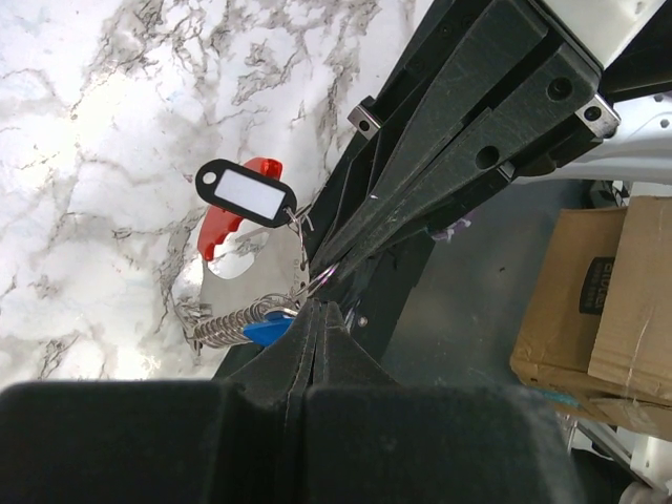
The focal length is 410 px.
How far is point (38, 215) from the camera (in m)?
0.279
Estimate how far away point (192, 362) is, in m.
0.336
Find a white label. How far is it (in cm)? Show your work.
Position in the image: (248, 193)
Opposite edges: (243, 207), (255, 179)
Apparent size = sqrt((255 - 243)^2 + (207 - 179)^2) = 30 px
Actual size: about 1.4 cm
Depth = focal length * actual size / apparent size = 410 * 1.4 / 30 = 19.1 cm
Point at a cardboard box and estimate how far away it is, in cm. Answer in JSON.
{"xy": [591, 347], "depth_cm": 50.2}
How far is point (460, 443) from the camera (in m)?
0.030
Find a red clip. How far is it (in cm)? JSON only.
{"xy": [221, 223], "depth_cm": 26.4}
